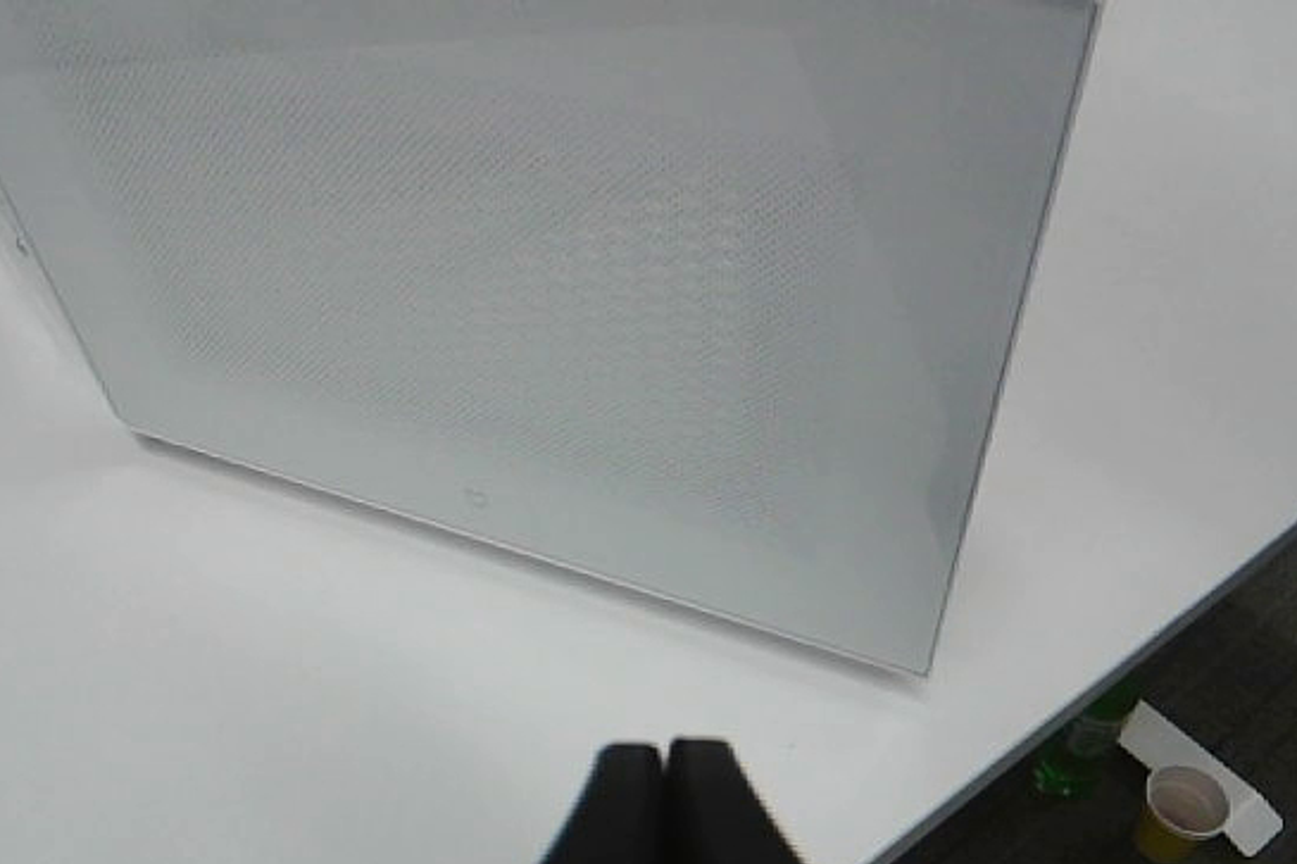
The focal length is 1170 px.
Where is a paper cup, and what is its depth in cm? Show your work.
Location: (1183, 810)
Endpoints: (1172, 862), (1195, 769)
Apparent size = sqrt((1195 - 1172)^2 + (862 - 769)^2) = 96 px
True size: about 9.3 cm
Distance = focal length * true size / apparent size = 1170 * 9.3 / 96 = 113.3 cm
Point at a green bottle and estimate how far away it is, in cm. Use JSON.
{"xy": [1069, 762], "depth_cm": 118.8}
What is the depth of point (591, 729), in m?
0.415
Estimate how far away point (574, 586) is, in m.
0.458
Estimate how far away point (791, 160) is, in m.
0.269
